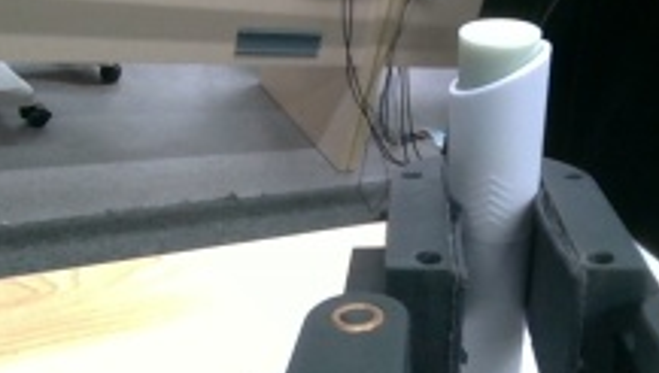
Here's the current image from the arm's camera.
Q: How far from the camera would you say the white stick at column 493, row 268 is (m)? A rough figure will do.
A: About 0.10m.
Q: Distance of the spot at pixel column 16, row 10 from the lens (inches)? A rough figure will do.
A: About 50in.
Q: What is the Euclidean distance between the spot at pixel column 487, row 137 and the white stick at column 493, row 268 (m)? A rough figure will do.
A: About 0.02m.
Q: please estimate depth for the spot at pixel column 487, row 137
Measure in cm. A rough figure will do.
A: About 9cm.
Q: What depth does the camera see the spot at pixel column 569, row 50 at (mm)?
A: About 1451mm.
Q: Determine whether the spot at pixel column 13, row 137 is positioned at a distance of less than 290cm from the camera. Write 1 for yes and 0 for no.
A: 1
